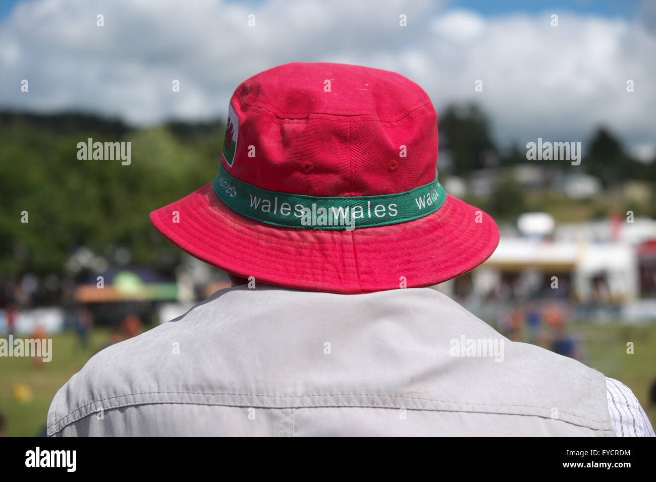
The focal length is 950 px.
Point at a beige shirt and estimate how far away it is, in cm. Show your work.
Position in the image: (330, 374)
Edge pixels: (74, 374), (602, 374)
Size in pixels = 602 - 74 = 528 px
Actual size ≈ 42.8 cm
Distance from the camera = focal length * actual size / size in pixels = 950 * 42.8 / 528 = 77.0 cm
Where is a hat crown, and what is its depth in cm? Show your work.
Position in the image: (334, 132)
Edge pixels: (229, 126), (436, 135)
Size in pixels = sqrt((436 - 229)^2 + (135 - 126)^2) = 207 px
Actual size ≈ 18.5 cm
Distance from the camera = focal length * actual size / size in pixels = 950 * 18.5 / 207 = 84.9 cm
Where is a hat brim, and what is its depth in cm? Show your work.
Position in the image: (331, 248)
Edge pixels: (155, 227), (489, 254)
Size in pixels = sqrt((489 - 155)^2 + (254 - 227)^2) = 335 px
Actual size ≈ 30.2 cm
Distance from the camera = focal length * actual size / size in pixels = 950 * 30.2 / 335 = 85.6 cm
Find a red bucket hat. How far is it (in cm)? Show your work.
Position in the image: (331, 186)
Edge pixels: (153, 213), (494, 223)
Size in pixels = sqrt((494 - 153)^2 + (223 - 213)^2) = 341 px
Actual size ≈ 30.7 cm
Distance from the camera = focal length * actual size / size in pixels = 950 * 30.7 / 341 = 85.5 cm
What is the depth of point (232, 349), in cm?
77.1
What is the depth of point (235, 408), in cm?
76.1
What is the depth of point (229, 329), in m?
0.781
